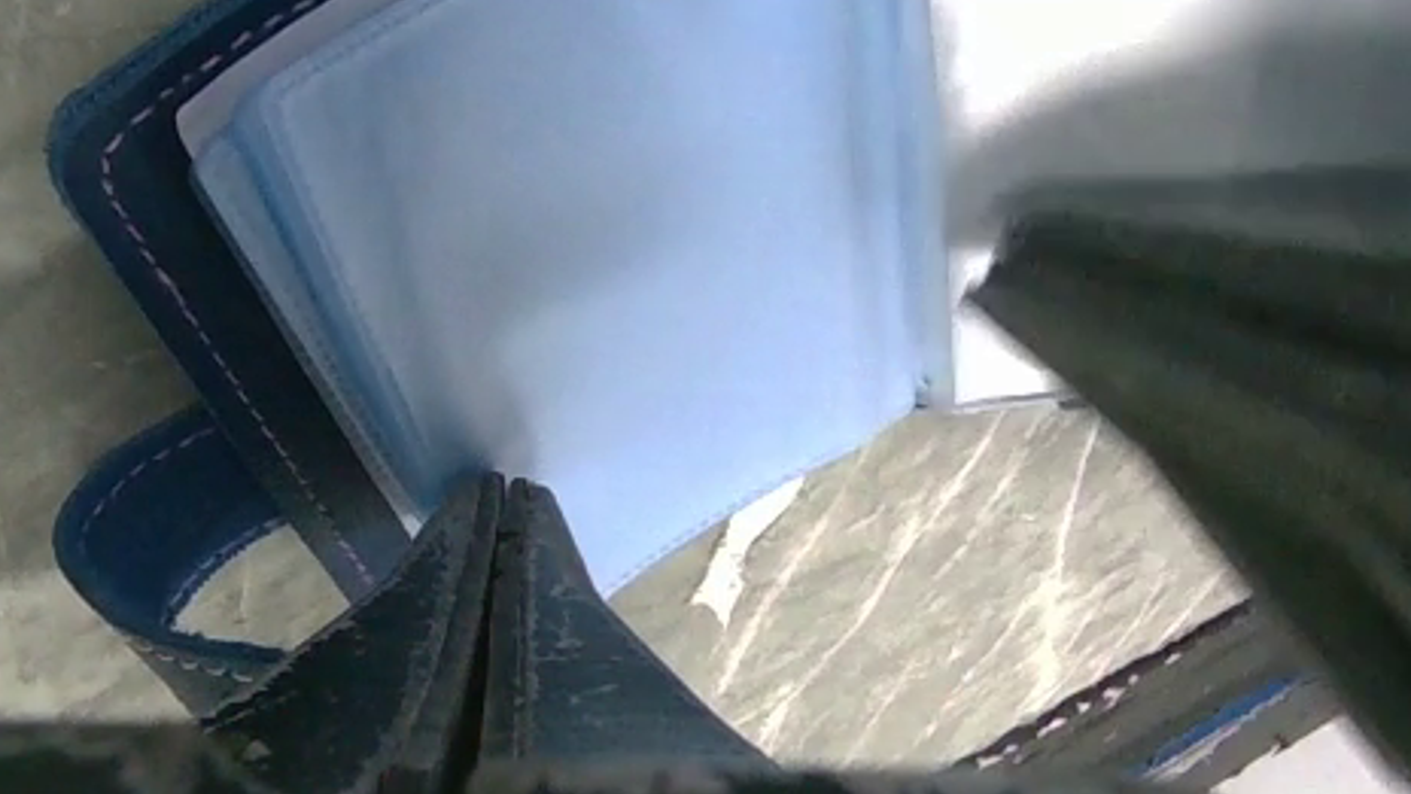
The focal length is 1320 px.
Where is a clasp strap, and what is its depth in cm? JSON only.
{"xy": [138, 530], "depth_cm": 13.1}
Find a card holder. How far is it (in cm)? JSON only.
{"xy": [615, 196], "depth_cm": 12.9}
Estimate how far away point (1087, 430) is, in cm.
23.5
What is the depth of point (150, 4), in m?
0.105
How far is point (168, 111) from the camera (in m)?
0.105
